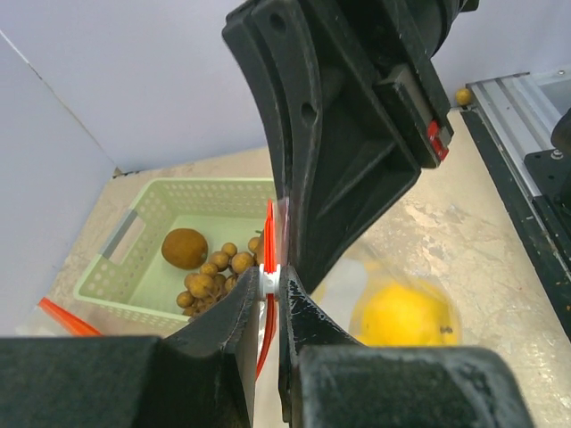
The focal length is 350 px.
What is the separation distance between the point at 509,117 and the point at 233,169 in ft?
1.53

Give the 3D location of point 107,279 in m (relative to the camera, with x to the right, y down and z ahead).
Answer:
(-0.249, 0.085, 0.469)

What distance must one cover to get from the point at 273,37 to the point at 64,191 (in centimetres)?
65.4

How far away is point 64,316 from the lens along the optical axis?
0.44 metres

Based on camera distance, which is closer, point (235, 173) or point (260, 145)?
point (235, 173)

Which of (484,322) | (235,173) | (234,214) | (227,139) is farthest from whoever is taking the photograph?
(227,139)

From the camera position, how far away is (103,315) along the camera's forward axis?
50.3cm

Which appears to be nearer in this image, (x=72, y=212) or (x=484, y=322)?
(x=484, y=322)

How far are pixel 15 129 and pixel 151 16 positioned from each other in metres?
0.29

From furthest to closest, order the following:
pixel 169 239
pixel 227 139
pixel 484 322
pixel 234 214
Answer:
pixel 227 139, pixel 234 214, pixel 169 239, pixel 484 322

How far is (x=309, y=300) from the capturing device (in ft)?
0.34

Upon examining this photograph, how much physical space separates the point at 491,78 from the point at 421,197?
0.29 metres

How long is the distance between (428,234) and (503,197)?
11.4cm

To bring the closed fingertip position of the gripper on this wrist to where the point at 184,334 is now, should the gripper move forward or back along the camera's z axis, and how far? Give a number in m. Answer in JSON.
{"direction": "back", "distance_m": 0.069}

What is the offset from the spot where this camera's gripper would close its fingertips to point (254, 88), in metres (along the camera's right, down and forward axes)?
(-0.008, -0.083, 0.009)

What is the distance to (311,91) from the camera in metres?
0.13

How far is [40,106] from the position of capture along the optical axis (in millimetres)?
615

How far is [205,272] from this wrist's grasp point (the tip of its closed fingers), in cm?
28.1

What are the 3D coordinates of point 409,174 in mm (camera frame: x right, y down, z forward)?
(58, -21, 166)

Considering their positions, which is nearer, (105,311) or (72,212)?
(105,311)

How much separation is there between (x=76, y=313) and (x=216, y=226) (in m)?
0.25

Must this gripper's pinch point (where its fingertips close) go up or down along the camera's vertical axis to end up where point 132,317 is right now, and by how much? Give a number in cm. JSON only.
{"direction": "down", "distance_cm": 10.5}

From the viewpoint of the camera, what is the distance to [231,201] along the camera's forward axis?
0.52m

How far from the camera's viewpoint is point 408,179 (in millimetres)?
166

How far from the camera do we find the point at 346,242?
167mm

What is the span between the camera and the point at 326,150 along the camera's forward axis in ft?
0.49

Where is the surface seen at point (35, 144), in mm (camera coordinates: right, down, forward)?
(-441, -127, 594)
